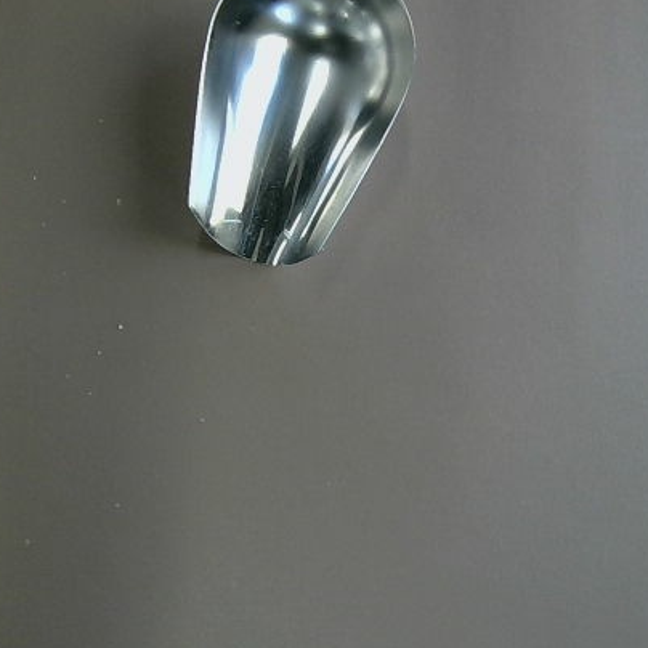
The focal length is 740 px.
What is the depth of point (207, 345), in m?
0.369
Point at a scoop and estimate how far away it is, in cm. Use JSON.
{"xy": [299, 106], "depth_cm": 36.3}
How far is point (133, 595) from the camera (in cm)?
35.6
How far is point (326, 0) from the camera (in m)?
0.358
